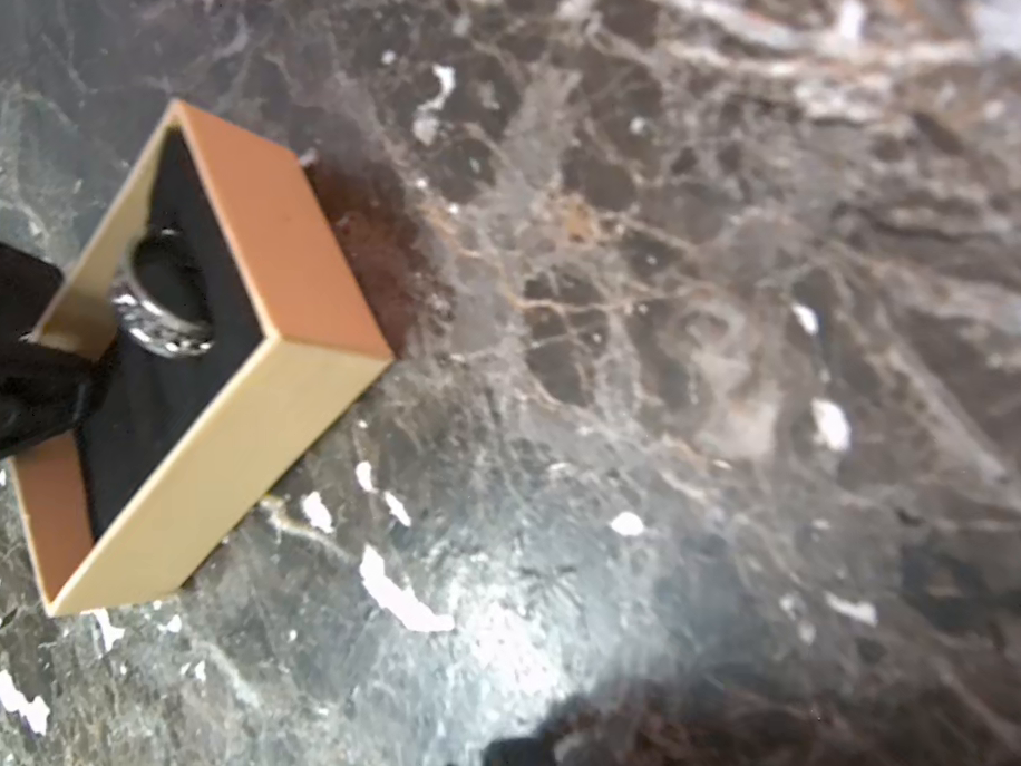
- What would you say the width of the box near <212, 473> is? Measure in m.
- 0.09 metres.
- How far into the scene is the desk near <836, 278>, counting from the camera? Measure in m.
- 0.09 metres.
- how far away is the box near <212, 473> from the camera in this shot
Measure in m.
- 0.12 metres.
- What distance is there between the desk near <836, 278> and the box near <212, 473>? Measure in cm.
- 10 centimetres.
